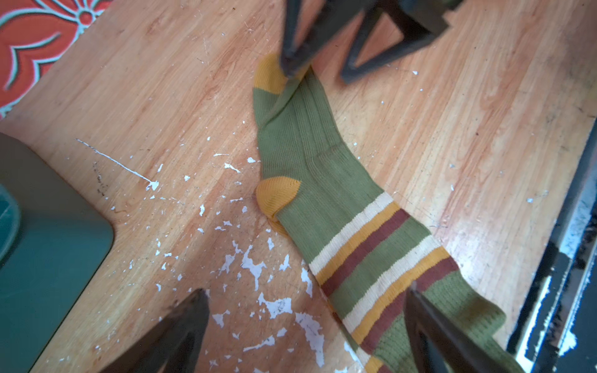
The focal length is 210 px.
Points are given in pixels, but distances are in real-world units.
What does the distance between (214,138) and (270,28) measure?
0.165 m

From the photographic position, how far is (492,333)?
0.131 meters

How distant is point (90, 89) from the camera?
1.094ft

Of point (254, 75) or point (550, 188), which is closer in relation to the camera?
point (550, 188)

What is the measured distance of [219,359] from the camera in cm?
18.0

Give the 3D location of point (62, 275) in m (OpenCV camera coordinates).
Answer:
(-0.228, 0.085, 0.198)

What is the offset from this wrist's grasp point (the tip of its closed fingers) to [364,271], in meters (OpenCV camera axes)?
(0.051, 0.019, 0.076)

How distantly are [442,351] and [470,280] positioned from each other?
0.415ft

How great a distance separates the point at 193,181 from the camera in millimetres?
241

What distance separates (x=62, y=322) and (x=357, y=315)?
30.4cm

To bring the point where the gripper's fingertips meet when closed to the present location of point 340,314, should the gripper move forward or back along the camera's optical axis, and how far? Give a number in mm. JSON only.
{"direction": "forward", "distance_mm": 70}

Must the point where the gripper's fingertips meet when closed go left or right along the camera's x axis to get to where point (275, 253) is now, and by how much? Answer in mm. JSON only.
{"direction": "left", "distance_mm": 24}

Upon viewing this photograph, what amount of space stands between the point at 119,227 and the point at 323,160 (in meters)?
0.247

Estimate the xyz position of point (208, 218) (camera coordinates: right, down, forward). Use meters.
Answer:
(-0.101, 0.038, 0.223)

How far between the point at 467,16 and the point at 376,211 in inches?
9.19

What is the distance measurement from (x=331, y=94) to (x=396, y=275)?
0.182 metres

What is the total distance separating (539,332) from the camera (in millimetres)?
147

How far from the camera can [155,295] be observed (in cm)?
20.9

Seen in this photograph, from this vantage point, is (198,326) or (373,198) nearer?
(198,326)

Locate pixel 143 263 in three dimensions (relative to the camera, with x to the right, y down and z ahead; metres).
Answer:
(-0.170, 0.083, 0.222)

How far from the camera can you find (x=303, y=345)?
0.171 m

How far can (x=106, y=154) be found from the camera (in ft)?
0.930

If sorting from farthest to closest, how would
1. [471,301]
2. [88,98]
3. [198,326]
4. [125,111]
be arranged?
[88,98], [125,111], [471,301], [198,326]

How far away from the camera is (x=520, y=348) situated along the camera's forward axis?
147mm

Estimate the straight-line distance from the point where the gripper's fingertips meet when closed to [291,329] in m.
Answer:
0.106

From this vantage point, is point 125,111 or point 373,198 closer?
point 373,198

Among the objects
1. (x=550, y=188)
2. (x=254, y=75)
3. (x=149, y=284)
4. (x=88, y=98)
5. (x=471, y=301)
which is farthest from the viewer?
(x=88, y=98)
